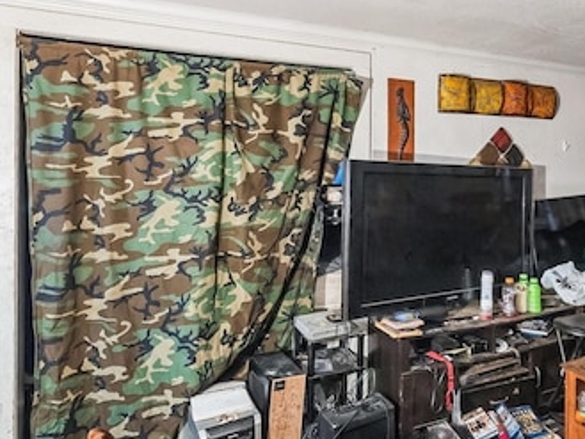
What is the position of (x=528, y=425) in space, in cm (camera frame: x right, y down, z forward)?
(120, 104, 236)

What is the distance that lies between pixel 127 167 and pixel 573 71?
3033 mm

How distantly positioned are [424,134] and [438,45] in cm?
56

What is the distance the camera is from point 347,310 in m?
2.44

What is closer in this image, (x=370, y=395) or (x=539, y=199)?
(x=370, y=395)

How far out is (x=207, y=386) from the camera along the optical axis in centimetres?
261

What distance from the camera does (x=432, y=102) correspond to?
2.85 meters

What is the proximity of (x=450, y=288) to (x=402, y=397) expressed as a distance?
0.63m

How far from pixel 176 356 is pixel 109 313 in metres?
0.36

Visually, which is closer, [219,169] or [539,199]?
[219,169]

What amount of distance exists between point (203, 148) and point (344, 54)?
0.93m

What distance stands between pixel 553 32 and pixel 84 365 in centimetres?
286

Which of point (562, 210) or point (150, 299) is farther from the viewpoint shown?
point (562, 210)

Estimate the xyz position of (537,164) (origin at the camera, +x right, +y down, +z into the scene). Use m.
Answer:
(1.76, -0.39, 3.15)

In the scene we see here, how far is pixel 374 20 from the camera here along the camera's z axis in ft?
7.78

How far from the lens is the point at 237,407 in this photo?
236 centimetres

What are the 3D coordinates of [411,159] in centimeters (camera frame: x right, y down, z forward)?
(74, -37, 284)

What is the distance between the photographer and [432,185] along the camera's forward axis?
253 centimetres

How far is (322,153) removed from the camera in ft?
8.67

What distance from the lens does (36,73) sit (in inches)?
88.5

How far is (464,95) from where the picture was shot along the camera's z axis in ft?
9.30
